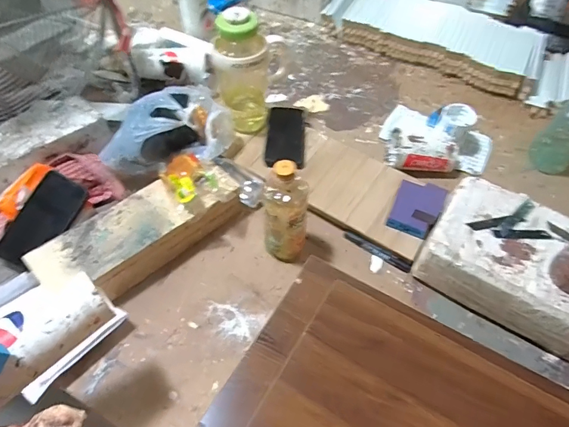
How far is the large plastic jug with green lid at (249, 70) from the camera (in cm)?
78.1
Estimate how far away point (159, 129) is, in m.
0.691
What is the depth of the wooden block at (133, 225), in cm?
67.4
